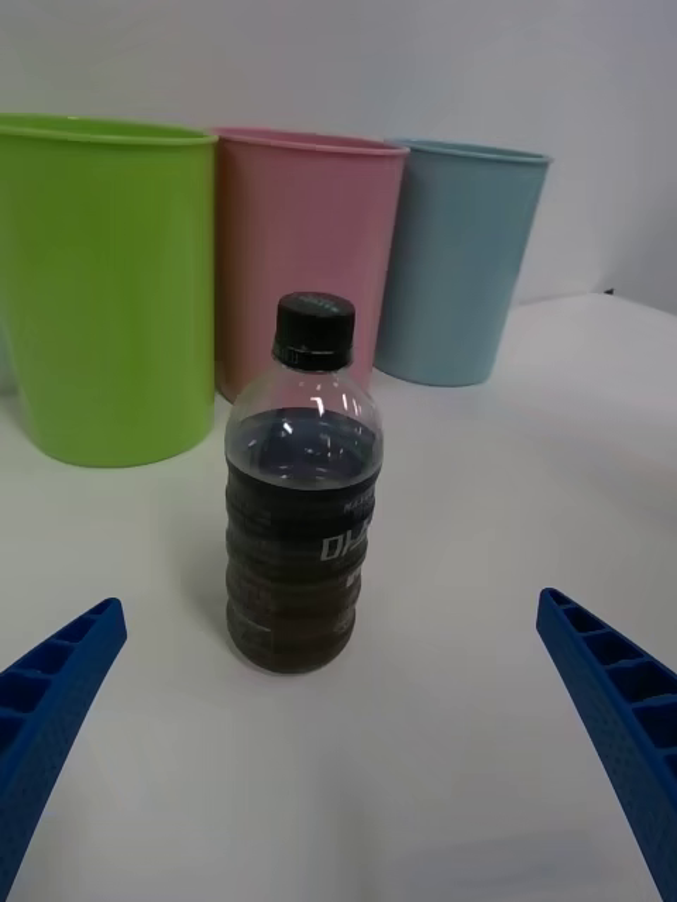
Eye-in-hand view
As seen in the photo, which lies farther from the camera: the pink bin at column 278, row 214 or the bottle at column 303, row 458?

The pink bin.

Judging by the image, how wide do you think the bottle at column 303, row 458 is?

2.4 inches.

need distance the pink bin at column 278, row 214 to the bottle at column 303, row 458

10.2 inches.

